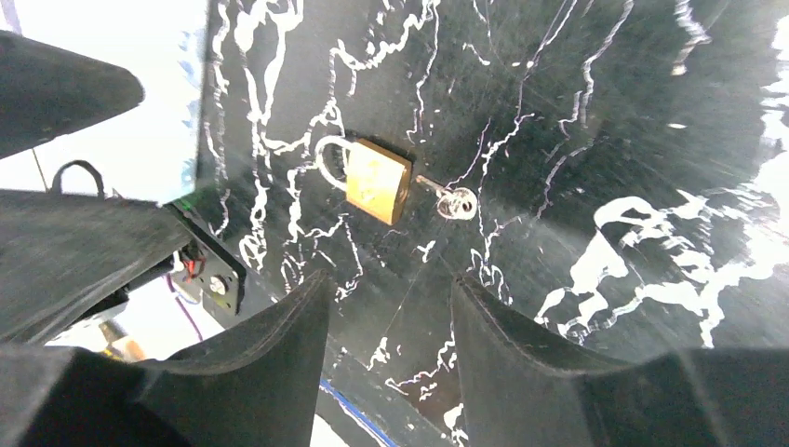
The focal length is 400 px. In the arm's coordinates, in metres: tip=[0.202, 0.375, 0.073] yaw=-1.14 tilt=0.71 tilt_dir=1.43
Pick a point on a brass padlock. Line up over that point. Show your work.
Brass padlock: pixel (376, 168)
Where the gripper would land: (466, 214)
Error right in the image ≈ -0.045 m
Error up in the image ≈ 0.017 m
Image right, in the arm's axes = (cos(yaw), sin(yaw)) = (cos(-1.14), sin(-1.14)) = (0.418, -0.909)
Image up, in the arm's axes = (-sin(yaw), cos(yaw)) = (0.909, 0.418)
Move = error right × image right + error up × image up = -0.045 × (0.418, -0.909) + 0.017 × (0.909, 0.418) = (-0.003, 0.048) m
Goal = tip + move = (0.202, 0.375) + (-0.003, 0.048) = (0.199, 0.423) m
Distance to move = √((-0.003)² + 0.048²) = 0.048 m
Lined up before the move (within 0.02 m)? 0.048 ≥ 0.02, so no
